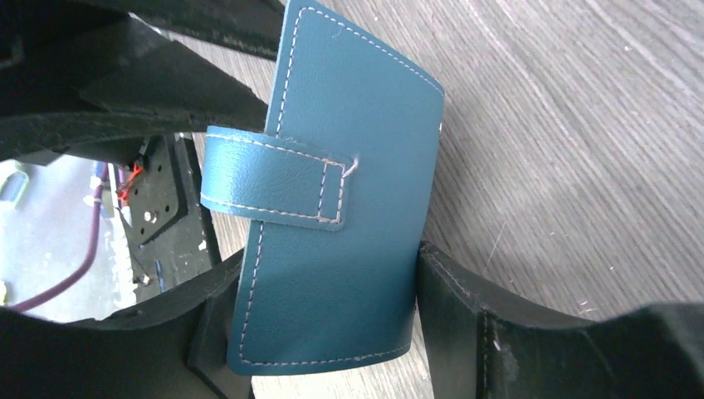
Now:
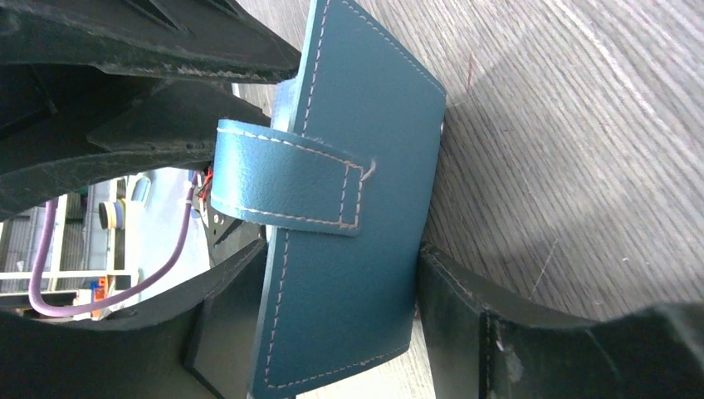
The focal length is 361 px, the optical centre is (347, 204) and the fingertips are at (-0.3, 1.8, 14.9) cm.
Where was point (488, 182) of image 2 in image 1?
[450, 179]
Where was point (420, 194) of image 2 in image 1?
[418, 192]
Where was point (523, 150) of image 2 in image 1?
[478, 156]
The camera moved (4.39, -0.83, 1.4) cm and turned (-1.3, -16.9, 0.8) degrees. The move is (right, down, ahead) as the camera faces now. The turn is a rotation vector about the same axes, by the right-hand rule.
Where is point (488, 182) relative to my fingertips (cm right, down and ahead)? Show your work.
Match in image 1: (450, 179)
Lens distortion: small
With the camera's turn undone = (450, 179) rotated by (1.3, 16.9, -0.8) degrees = (580, 164)
Shift in x = 580 − 488 = 92 px
Pixels from centre = 580 − 347 = 233 px
Depth = (focal length × move right − pixels from centre × move ahead) / shift = (361 × 4.39 − 233 × 1.4) / 92 = (1584.79 − 326.2) / 92 = 1258.59 / 92 = 13.7 cm
Right of the camera = (x − centre x) × depth / focal length = (488 − 347) × 13.7 / 361 = 5.4 cm
Down from the camera = (y − centre y) × depth / focal length = (182 − 204) × 13.7 / 361 = -0.8 cm
From the fingertips = (right, down, depth) − fingertips = (5.4, -0.8, 13.7) − (-0.3, 1.8, 14.9) = (5.7, -2.6, -1.2) cm
Between the fingers? no
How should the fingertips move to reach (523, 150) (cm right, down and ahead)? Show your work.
Match in image 1: (478, 156)
Lens distortion: small
With the camera's turn undone = (478, 156) rotated by (1.3, 16.9, -0.8) degrees = (617, 135)
Shift in x = 617 − 523 = 94 px
Pixels from centre = 617 − 347 = 270 px
Depth = (focal length × move right − pixels from centre × move ahead) / shift = (361 × 4.39 − 270 × 1.4) / 94 = (1584.79 − 378) / 94 = 1206.79 / 94 = 12.8 cm
Right of the camera = (x − centre x) × depth / focal length = (523 − 347) × 12.8 / 361 = 6.2 cm
Down from the camera = (y − centre y) × depth / focal length = (150 − 204) × 12.8 / 361 = -1.9 cm
From the fingertips = (right, down, depth) − fingertips = (6.2, -1.9, 12.8) − (-0.3, 1.8, 14.9) = (6.5, -3.7, -2.1) cm
Between the fingers? no
